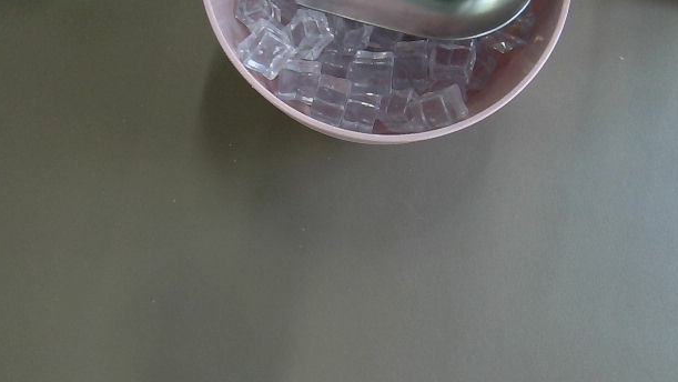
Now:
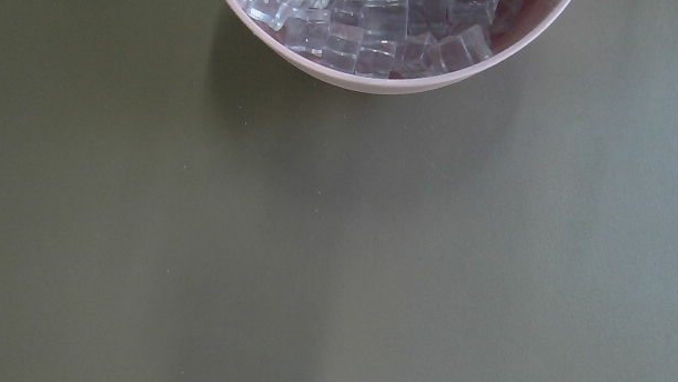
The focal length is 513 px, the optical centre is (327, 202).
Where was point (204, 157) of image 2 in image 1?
[194, 191]
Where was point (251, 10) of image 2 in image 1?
[248, 61]
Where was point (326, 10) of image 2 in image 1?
[317, 62]
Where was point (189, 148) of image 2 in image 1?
[180, 182]
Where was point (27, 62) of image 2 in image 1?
[23, 93]
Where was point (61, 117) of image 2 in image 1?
[55, 148]
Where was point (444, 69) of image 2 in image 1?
[424, 121]
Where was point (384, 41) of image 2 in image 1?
[370, 94]
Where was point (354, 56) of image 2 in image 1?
[342, 106]
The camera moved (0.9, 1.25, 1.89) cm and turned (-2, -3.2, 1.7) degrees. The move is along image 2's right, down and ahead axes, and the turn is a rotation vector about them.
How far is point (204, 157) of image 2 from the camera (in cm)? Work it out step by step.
Match in image 1: (194, 191)
Lens distortion: small
Without the rotation = (194, 191) rotated by (2, 3.2, -1.7) degrees = (224, 177)
Shift in x = 224 − 204 = 20 px
Pixels from centre = 224 − 327 = -103 px
Depth = (focal length × move right − pixels from centre × move ahead) / shift = (513 × 0.9 − (-103) × 1.89) / 20 = (461.7 − (-194.67)) / 20 = 656.37 / 20 = 32.8 cm
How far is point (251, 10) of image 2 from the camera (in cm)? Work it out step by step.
Match in image 1: (248, 61)
Lens distortion: small
Without the rotation = (248, 61) rotated by (2, 3.2, -1.7) degrees = (272, 45)
Shift in y = 45 − 10 = 35 px
Pixels from centre = 45 − 202 = -157 px
Depth = (focal length × move down − pixels from centre × move ahead) / shift = (513 × 1.25 − (-157) × 1.89) / 35 = (641.25 − (-296.73)) / 35 = 937.98 / 35 = 26.8 cm
